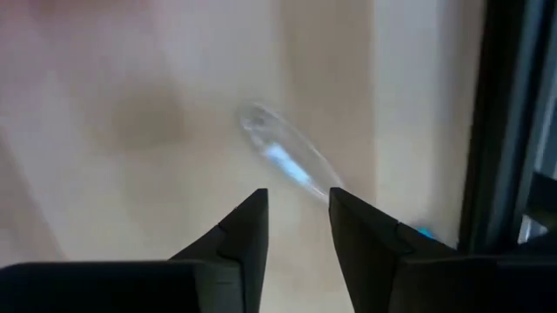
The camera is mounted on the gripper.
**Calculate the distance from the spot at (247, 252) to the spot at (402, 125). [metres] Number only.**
0.112

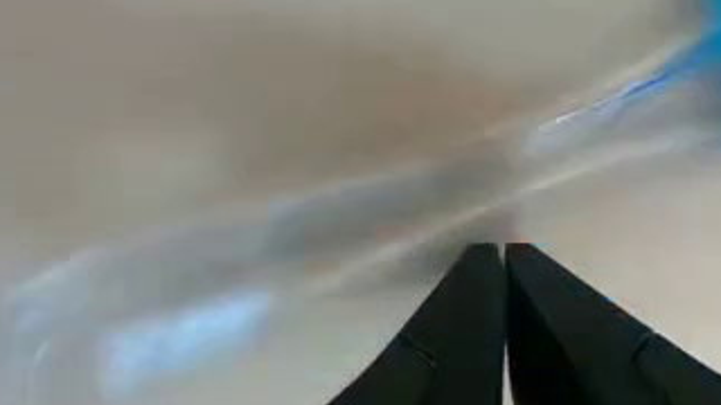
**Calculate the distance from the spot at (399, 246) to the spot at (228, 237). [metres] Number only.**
0.024

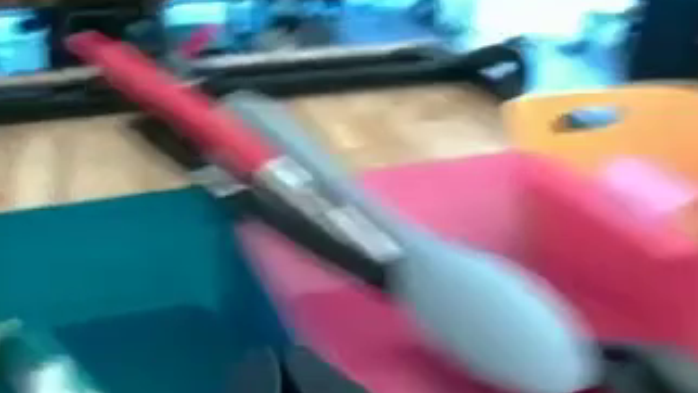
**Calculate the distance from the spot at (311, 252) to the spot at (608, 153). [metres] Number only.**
0.252

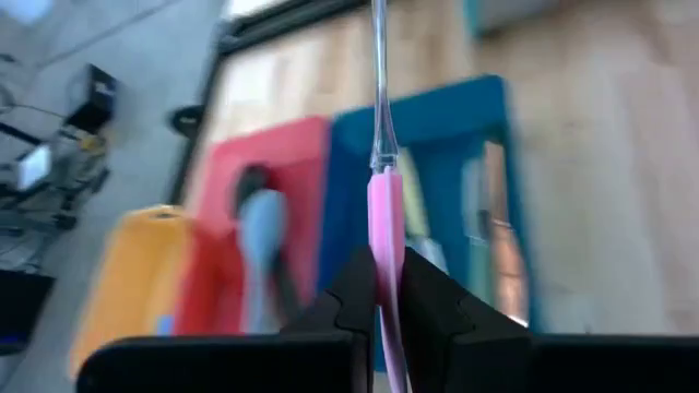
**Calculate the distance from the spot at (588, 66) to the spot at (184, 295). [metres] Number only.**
0.501

